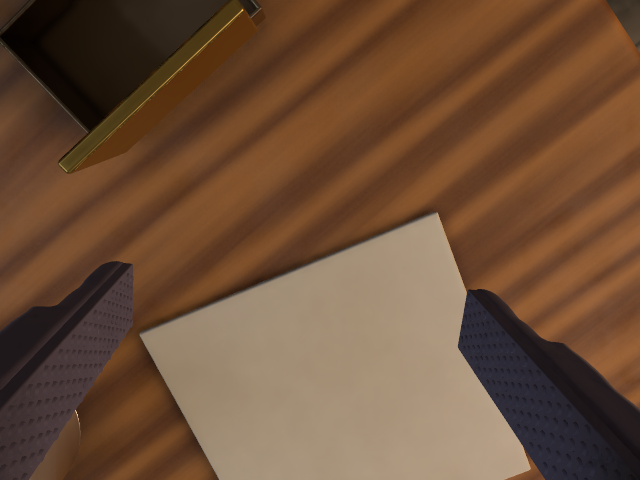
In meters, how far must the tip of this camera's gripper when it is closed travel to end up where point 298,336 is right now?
0.226

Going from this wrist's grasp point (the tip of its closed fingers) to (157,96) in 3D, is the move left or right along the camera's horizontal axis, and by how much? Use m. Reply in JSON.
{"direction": "left", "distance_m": 0.067}

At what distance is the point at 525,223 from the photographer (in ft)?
1.369

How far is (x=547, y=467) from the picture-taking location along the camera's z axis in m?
0.140

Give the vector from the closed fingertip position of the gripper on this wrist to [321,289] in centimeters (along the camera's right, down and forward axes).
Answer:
(0.8, 1.2, 21.1)

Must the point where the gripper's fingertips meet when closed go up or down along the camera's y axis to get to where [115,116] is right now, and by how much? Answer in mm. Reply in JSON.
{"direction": "up", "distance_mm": 80}

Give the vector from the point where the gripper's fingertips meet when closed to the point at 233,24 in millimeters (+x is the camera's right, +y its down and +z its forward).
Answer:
(-31, -120, 41)

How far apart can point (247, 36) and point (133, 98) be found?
92 millimetres

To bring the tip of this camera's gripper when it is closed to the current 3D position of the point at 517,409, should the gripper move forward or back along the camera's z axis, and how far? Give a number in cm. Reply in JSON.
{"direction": "back", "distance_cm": 4.7}

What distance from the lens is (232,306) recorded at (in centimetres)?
41.8

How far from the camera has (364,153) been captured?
398 millimetres

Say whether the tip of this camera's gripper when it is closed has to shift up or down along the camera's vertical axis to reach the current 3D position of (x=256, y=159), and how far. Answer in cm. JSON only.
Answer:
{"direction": "up", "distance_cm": 8.1}

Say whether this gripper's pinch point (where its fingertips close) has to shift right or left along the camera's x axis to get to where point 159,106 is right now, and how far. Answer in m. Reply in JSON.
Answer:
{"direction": "left", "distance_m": 0.075}

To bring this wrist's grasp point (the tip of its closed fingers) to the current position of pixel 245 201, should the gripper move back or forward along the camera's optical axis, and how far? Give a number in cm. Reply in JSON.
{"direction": "forward", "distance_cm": 19.7}

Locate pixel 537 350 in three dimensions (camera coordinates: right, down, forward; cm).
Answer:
(6.1, 3.1, 15.8)

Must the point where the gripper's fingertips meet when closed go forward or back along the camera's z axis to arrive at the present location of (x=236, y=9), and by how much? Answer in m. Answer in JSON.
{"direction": "forward", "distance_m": 0.034}

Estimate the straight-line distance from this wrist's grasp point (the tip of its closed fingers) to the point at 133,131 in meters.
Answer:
0.148

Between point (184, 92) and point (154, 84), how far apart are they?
66 mm

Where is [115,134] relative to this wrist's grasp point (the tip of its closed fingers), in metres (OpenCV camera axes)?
(-0.087, -0.073, 0.051)

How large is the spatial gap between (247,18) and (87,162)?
0.101 m
